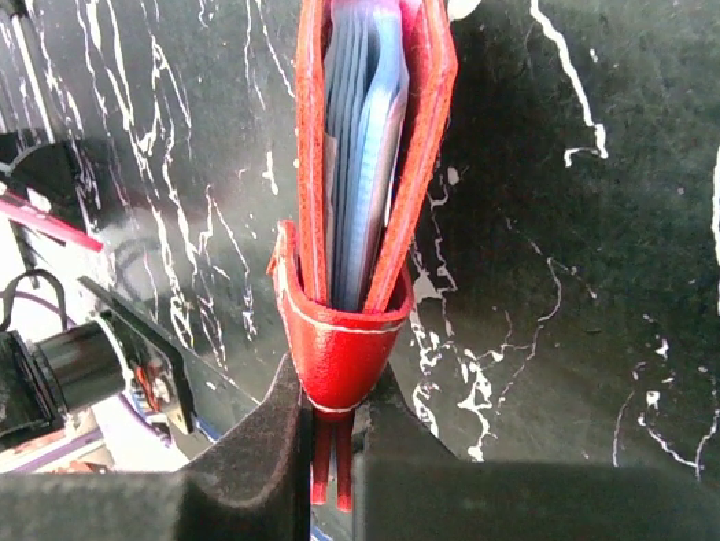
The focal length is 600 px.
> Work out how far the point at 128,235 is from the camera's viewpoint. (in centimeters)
38.9 centimeters
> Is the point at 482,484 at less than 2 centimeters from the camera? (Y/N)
N
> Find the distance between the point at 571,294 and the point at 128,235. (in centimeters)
32.0 centimeters
